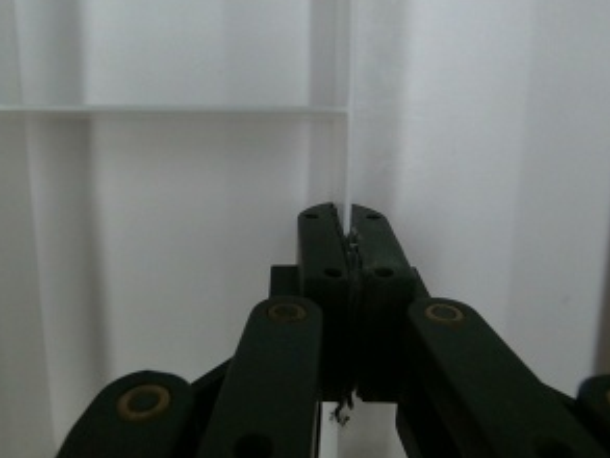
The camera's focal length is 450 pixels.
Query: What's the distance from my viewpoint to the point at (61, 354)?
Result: 172 millimeters, roughly.
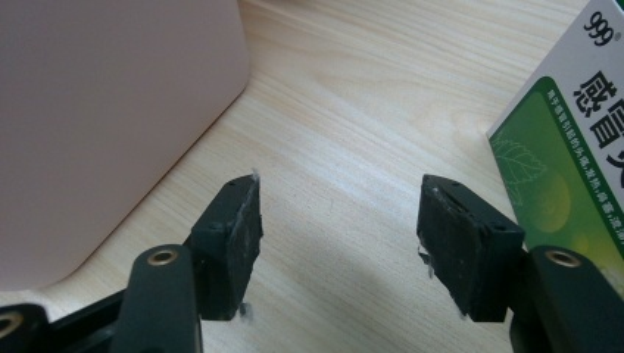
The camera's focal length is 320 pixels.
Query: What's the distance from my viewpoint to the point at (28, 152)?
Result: 92 millimeters, roughly.
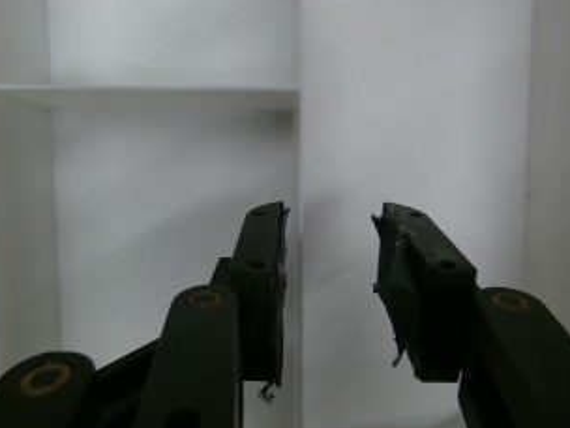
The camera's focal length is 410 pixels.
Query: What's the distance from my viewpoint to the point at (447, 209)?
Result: 131 millimeters, roughly.
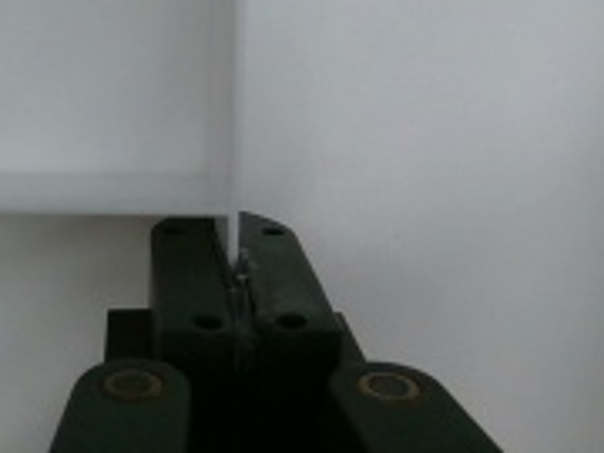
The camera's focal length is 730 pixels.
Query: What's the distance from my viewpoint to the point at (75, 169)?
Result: 157 millimeters, roughly.
